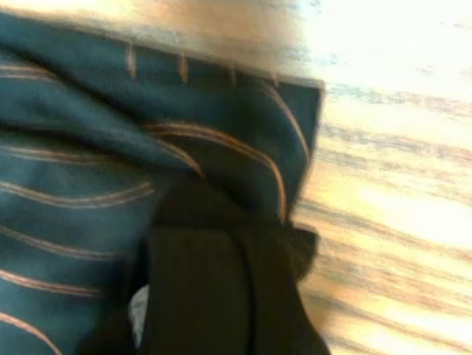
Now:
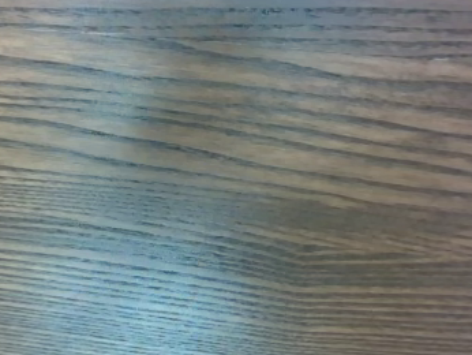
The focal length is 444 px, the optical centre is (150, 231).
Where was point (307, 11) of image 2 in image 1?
out of view
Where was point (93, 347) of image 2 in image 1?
out of view
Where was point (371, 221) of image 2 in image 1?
out of view
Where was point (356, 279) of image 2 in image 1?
out of view
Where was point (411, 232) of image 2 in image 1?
out of view
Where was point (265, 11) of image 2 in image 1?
out of view
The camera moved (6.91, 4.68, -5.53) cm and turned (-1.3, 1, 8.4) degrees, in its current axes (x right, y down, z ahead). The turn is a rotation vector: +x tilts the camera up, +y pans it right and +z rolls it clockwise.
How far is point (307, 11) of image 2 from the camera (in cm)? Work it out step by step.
Match in image 1: out of view, so can't triangulate
Depth by eye ≈ 14.6 cm
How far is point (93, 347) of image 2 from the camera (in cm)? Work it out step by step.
Match in image 1: out of view, so can't triangulate
Depth by eye ≈ 21.1 cm
